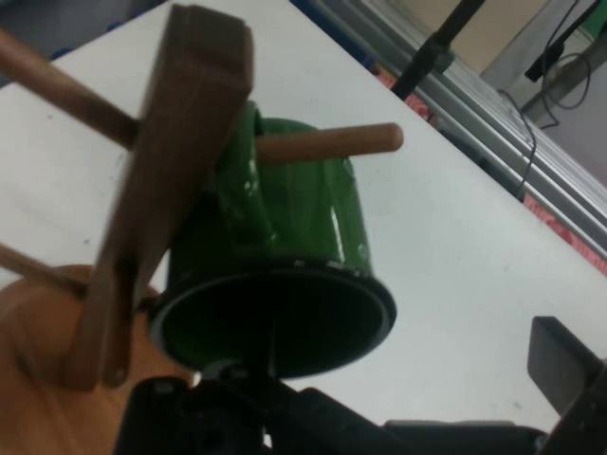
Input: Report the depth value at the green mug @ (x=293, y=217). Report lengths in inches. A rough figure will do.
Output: 8 inches
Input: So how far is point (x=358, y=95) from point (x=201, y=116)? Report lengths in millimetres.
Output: 529 millimetres
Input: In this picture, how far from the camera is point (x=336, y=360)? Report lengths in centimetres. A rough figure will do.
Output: 24 centimetres
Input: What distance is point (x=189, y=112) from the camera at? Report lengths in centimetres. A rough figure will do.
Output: 15 centimetres
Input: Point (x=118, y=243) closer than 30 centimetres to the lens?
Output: Yes
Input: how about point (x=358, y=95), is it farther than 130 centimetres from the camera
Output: No
